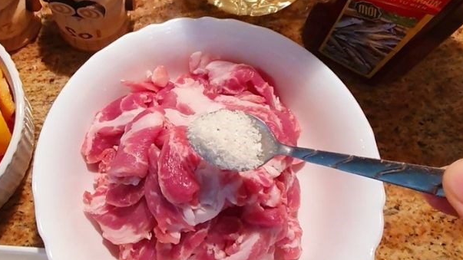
Where along the depth axis is the white bowl of raw pork @ column 159, row 211, counting from the camera in centimetres? Roughly is fine.
Answer:
40
Assess if the sliced raw pork @ column 188, row 195 is at a larger distance from the camera than the point at column 440, row 139. (Y/N)
Answer:
N.
How far back from the lens is the metal spoon in centimetres? Roughly is fine.
Answer:
39
Which is at less depth: the point at column 461, row 45 or the point at column 154, row 97?
Answer:
point at column 154, row 97
How far back from the lens is the point at column 385, row 82 in centimetres? Roughly is fine.
Answer:
49
